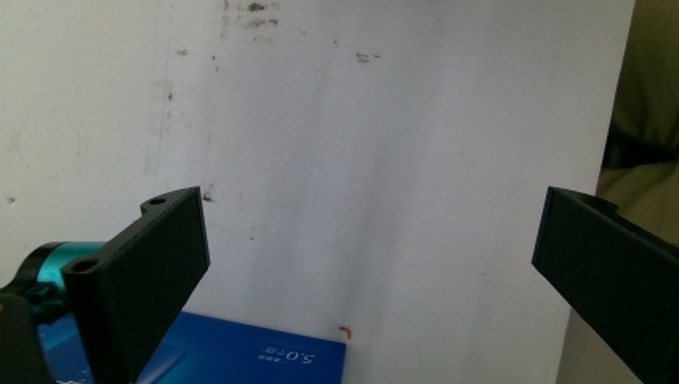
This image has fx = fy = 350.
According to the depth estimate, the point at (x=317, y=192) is 24.0 centimetres from the camera.
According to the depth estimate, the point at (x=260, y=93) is 23.9 centimetres from the camera.
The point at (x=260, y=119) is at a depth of 24.0 centimetres.
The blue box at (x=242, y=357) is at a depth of 21.4 centimetres.
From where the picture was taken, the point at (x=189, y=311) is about 25.4 centimetres away.
